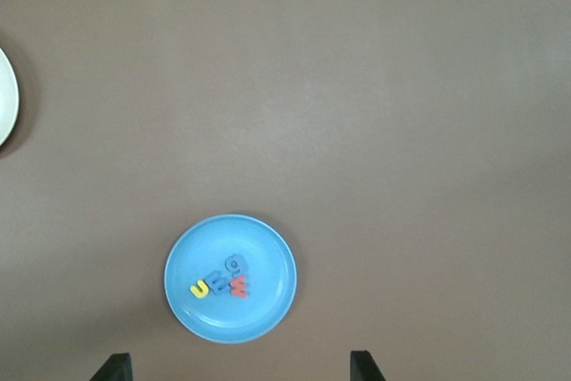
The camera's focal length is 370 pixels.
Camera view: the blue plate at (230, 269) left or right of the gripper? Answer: My answer: left.
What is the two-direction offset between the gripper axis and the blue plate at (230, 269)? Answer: Move the gripper 4.3 cm left and 6.0 cm down.
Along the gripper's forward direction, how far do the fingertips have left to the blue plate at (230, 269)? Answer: About 40.5 cm along the axis.
